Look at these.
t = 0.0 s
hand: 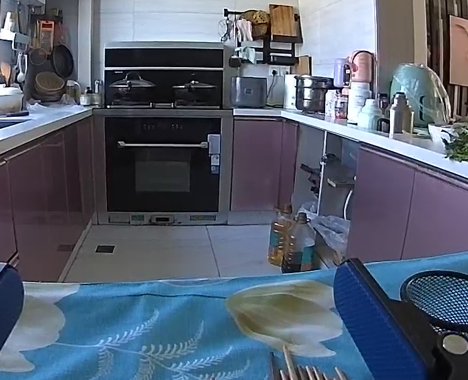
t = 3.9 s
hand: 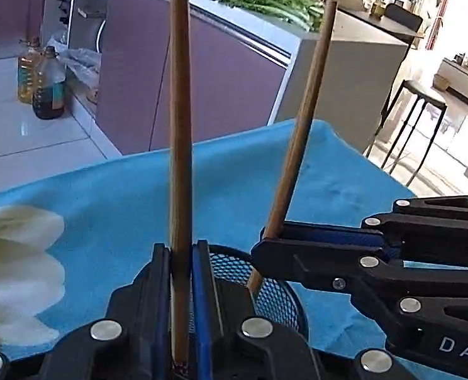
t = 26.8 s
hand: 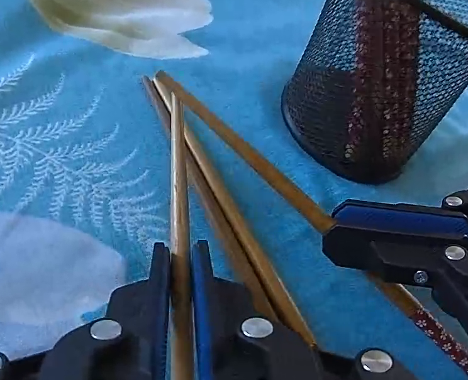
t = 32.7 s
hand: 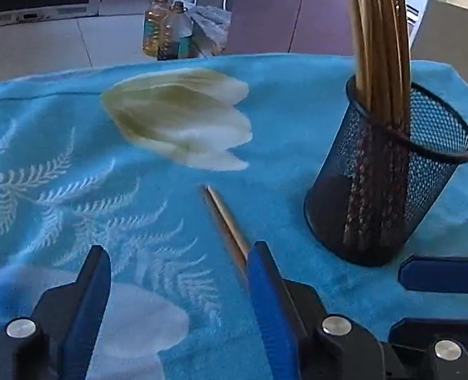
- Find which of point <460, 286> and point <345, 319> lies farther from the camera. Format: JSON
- {"result": "point <460, 286>"}
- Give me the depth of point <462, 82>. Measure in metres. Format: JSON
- {"result_m": 0.52}
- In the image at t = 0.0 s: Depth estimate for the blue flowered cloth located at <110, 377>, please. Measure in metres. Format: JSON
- {"result_m": 0.28}
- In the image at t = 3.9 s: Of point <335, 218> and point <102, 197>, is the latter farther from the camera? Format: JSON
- {"result": false}
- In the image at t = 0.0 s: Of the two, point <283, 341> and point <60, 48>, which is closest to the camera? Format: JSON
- {"result": "point <283, 341>"}
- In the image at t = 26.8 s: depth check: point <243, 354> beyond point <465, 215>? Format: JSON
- {"result": false}
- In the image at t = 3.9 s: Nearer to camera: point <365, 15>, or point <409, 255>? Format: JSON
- {"result": "point <409, 255>"}
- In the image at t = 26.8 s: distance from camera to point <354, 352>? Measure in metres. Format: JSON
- {"result_m": 0.14}
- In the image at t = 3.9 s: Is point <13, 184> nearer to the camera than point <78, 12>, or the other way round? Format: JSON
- {"result": "point <13, 184>"}
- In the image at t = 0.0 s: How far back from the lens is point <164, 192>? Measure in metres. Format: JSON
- {"result_m": 2.50}
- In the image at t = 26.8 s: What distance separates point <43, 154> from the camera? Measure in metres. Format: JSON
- {"result_m": 0.15}
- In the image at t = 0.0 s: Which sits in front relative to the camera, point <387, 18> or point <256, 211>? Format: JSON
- {"result": "point <387, 18>"}
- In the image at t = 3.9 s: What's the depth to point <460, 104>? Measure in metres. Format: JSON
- {"result_m": 4.02}
